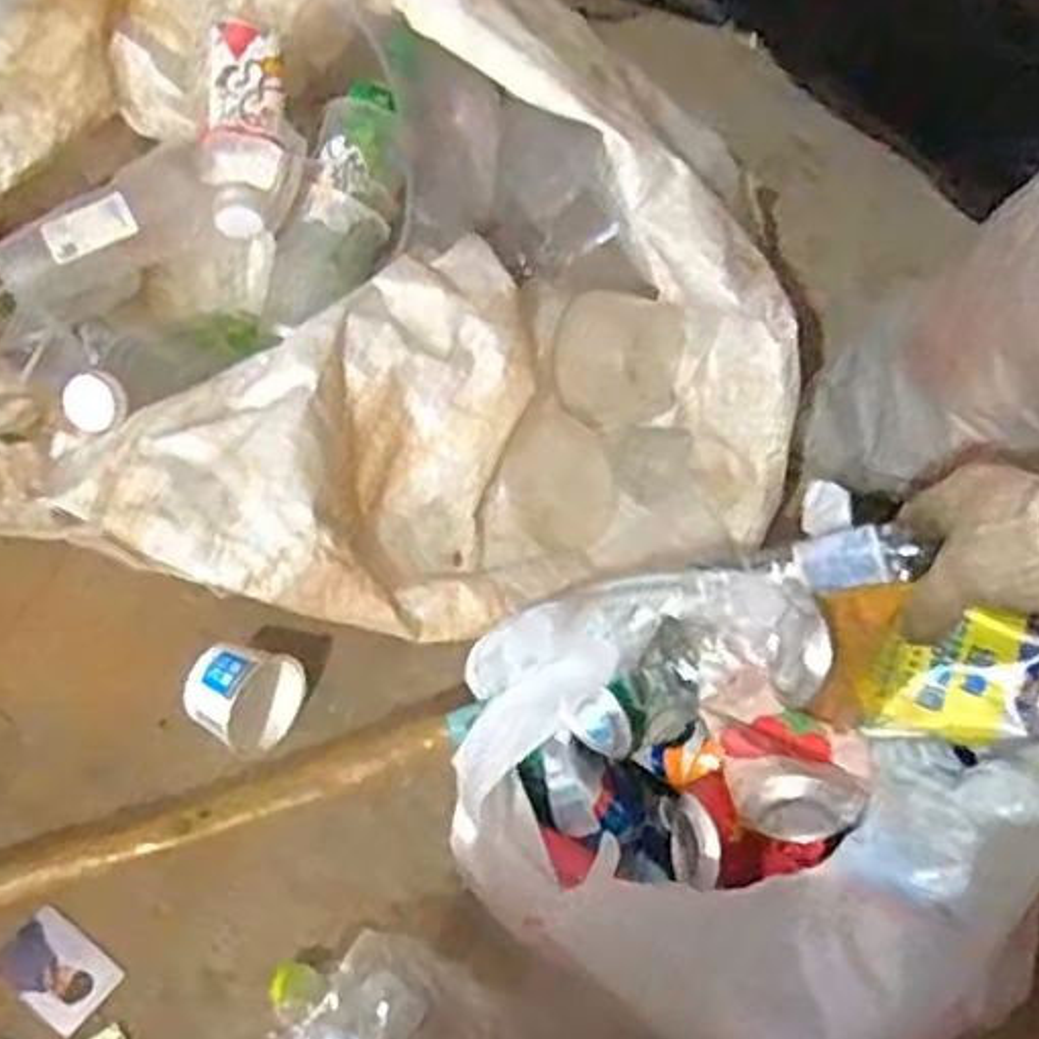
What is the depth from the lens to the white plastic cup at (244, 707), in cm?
85.7
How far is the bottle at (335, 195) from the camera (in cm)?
87.3
